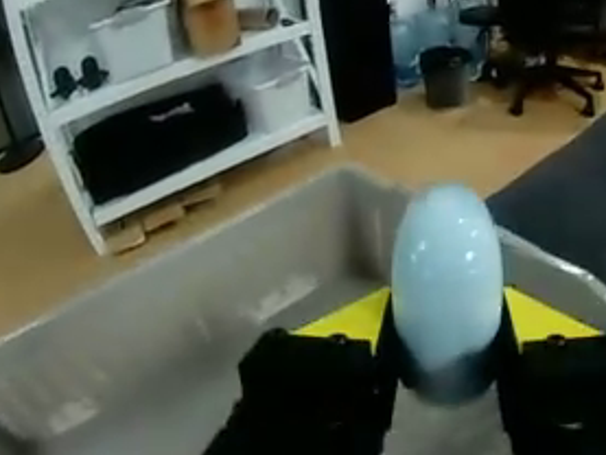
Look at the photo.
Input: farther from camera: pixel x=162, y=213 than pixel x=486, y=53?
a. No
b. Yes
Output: a
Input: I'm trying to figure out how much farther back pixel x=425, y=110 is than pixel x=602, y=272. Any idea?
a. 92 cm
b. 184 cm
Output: b
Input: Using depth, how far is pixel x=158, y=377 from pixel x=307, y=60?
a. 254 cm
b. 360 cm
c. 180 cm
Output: c
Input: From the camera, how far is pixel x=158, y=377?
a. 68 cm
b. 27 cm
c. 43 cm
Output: b
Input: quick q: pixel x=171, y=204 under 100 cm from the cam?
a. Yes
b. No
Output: b
